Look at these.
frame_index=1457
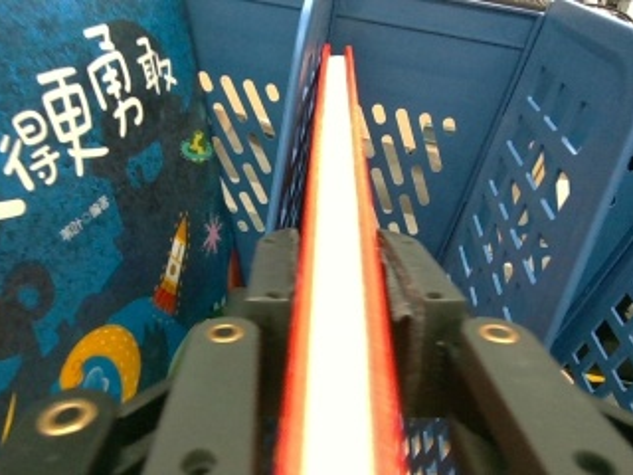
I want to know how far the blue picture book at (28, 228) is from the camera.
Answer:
about 11 cm
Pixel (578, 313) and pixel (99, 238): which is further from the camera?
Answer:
pixel (578, 313)
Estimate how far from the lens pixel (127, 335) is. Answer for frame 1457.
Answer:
about 15 cm
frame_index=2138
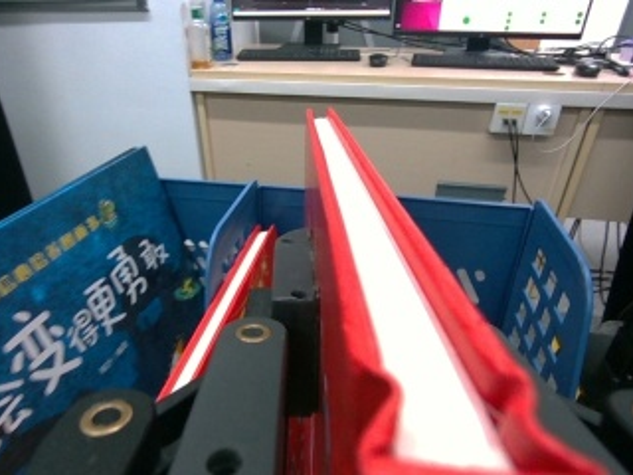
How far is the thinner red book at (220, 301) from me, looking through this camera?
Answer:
about 21 cm
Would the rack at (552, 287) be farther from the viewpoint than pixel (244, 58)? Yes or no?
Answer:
no
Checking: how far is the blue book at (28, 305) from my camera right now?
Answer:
about 18 cm
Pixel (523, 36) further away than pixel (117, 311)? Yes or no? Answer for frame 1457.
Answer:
yes
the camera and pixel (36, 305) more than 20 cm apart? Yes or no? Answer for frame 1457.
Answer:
no
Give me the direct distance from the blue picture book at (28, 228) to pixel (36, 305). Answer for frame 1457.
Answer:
about 2 cm
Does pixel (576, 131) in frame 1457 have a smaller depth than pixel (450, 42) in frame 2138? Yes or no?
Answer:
yes
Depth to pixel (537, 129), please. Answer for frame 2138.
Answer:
about 124 cm
